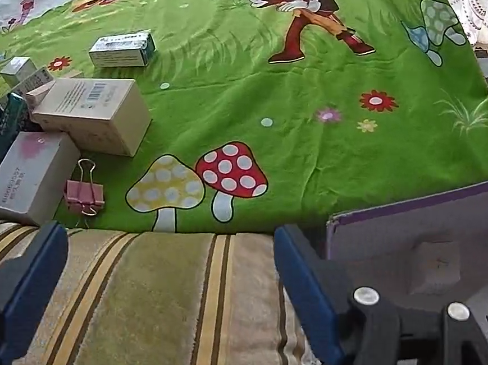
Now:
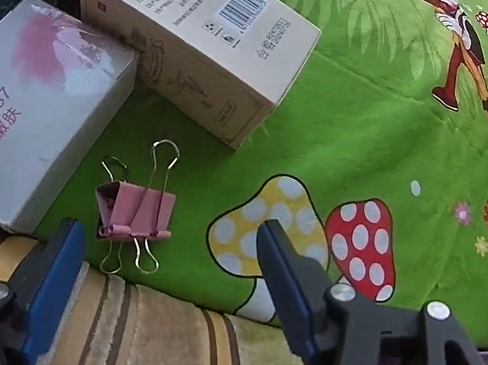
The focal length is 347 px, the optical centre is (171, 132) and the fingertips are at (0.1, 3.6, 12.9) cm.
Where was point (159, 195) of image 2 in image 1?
[90, 184]
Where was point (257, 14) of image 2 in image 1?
[103, 90]
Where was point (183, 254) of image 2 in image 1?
[115, 210]
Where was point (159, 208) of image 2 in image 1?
[92, 190]
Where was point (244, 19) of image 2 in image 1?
[97, 95]
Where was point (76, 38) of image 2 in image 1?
[41, 138]
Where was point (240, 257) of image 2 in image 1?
[146, 203]
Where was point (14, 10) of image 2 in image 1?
[15, 140]
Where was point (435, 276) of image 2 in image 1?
[311, 165]
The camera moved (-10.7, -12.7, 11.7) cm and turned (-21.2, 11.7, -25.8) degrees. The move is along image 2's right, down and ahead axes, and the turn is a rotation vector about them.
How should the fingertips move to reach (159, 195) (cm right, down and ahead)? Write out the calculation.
Same point in image 1: (90, 184)
Lens distortion: small
Without the rotation = (90, 184) rotated by (21.2, -11.7, 25.8) degrees = (22, -6)
Shift in y = -6 − 195 = -201 px
Pixels from centre = -6 − 132 = -138 px
Depth = (focal length × move down − pixels from centre × move ahead) ÷ shift = (347 × (-12.7) − (-138) × 11.7) ÷ (-201) = (-4406.9 − (-1614.6)) ÷ (-201) = -2792.3 ÷ (-201) = 13.9 cm
Right of the camera = (x − centre x) × depth ÷ focal length = (159 − 171) × 13.9 ÷ 347 = -0.5 cm
Down from the camera = (y − centre y) × depth ÷ focal length = (195 − 132) × 13.9 ÷ 347 = 2.5 cm
From the fingertips = (right, down, depth) − fingertips = (-0.5, 2.5, 13.9) − (0.1, 3.6, 12.9) = (-0.6, -1.1, 1.0) cm
Between the fingers? maybe
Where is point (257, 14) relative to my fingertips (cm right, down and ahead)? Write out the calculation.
Same point in image 1: (103, 90)
Lens distortion: small
Without the rotation = (103, 90) rotated by (21.2, -11.7, 25.8) degrees = (75, -107)
Shift in x = 75 − 257 = -182 px
Pixels from centre = 75 − 171 = -96 px
Depth = (focal length × move right − pixels from centre × move ahead) ÷ shift = (347 × (-10.7) − (-96) × 11.7) ÷ (-182) = (-3712.9 − (-1123.2)) ÷ (-182) = -2589.7 ÷ (-182) = 14.2 cm
Right of the camera ≈ 3.7 cm
Down from the camera ≈ -5.2 cm
From the fingertips = (right, down, depth) − fingertips = (3.7, -5.2, 14.2) − (0.1, 3.6, 12.9) = (3.6, -8.8, 1.3) cm
Between the fingers? no
